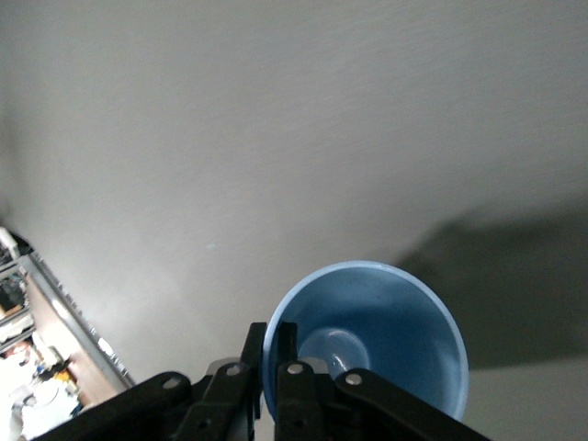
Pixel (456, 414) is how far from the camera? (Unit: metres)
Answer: 0.133 m.
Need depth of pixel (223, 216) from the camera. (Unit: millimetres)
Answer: 300 mm.
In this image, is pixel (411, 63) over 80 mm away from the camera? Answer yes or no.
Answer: Yes.
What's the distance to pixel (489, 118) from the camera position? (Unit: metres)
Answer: 0.141 m.
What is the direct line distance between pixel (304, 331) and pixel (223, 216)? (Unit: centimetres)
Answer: 13.8 cm.
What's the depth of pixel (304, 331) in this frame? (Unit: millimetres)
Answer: 199 mm.
